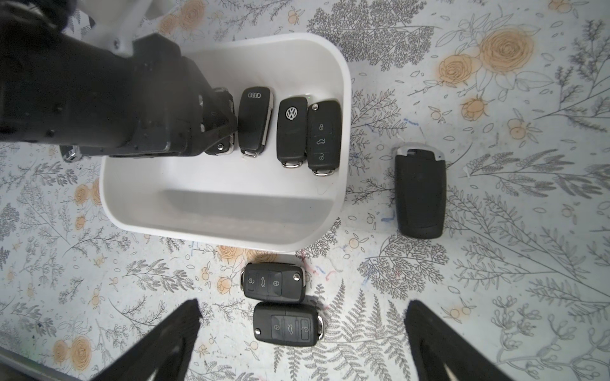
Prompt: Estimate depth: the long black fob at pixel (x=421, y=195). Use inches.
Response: 7.1 in

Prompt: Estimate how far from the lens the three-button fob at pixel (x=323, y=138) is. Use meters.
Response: 0.205 m

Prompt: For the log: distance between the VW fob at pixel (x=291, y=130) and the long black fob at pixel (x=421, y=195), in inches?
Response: 5.1 in

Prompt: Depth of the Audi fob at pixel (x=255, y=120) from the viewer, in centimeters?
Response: 22.7 cm

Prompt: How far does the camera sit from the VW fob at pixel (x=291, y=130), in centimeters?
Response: 21.5 cm

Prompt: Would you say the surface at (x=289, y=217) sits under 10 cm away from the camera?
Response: nope

